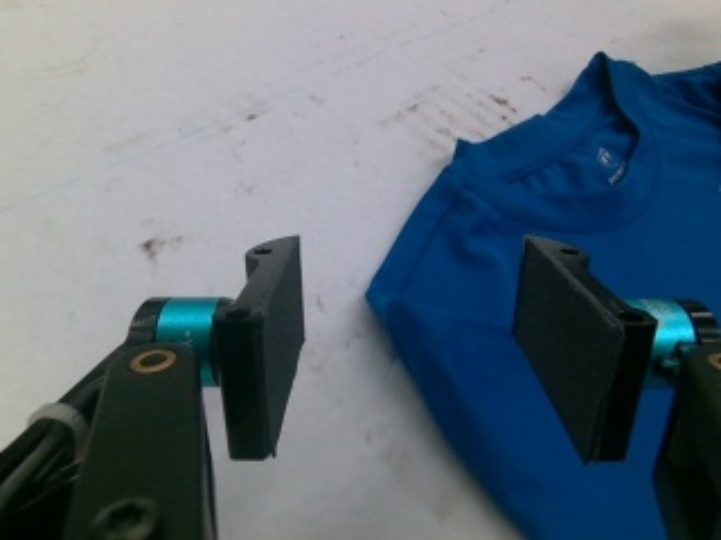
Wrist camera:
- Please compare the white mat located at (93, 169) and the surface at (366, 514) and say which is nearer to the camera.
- the surface at (366, 514)
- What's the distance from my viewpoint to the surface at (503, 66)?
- 271 millimeters
